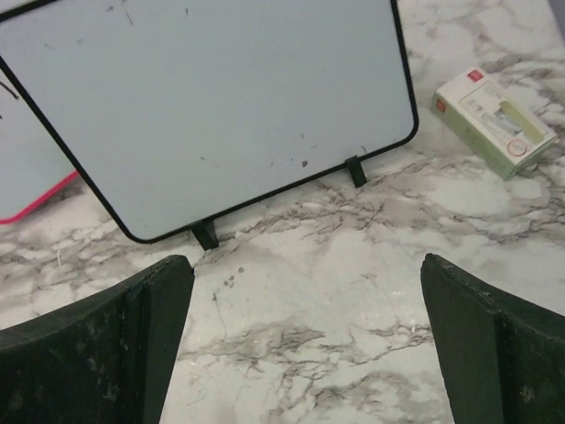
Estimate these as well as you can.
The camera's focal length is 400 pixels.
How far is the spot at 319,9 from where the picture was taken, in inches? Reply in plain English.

The distance between the lens and the spot at 319,9 is 12.1 inches.

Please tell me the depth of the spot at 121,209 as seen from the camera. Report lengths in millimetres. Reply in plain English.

Along the camera's viewing axis, the spot at 121,209 is 373 millimetres out.

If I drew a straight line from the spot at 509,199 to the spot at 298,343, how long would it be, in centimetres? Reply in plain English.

Taking depth into account, the spot at 509,199 and the spot at 298,343 are 24.2 centimetres apart.

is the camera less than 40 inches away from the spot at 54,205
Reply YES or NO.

YES

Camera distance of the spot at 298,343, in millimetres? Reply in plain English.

From the lens, the spot at 298,343 is about 354 millimetres away.

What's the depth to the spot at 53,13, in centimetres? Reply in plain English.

The range from the camera to the spot at 53,13 is 29.0 centimetres.

